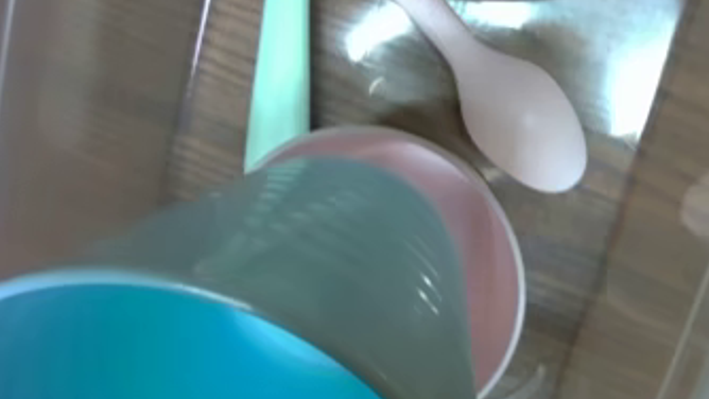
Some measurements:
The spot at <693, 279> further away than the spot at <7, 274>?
no
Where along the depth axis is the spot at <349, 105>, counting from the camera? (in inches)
9.8 inches
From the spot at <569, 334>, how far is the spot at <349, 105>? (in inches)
4.6 inches
